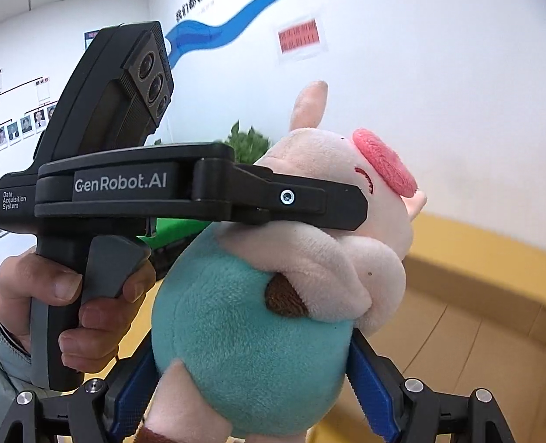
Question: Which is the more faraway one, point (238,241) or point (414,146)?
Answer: point (414,146)

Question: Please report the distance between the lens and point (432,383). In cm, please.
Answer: 25.6 cm

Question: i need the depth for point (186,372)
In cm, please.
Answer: 7.8 cm

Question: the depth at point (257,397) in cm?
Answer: 7.7 cm

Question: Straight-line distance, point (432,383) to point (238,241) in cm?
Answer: 33.9 cm

